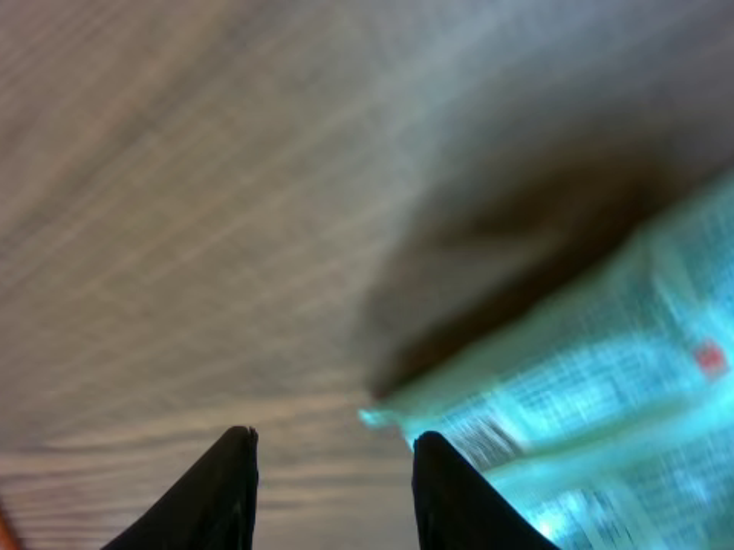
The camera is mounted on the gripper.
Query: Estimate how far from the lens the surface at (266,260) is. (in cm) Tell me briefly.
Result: Along the camera's viewing axis, the surface at (266,260) is 15.4cm out.
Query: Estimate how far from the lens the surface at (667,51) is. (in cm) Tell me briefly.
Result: The range from the camera to the surface at (667,51) is 11.0cm.
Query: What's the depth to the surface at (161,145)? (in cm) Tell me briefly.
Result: The range from the camera to the surface at (161,145) is 15.5cm.
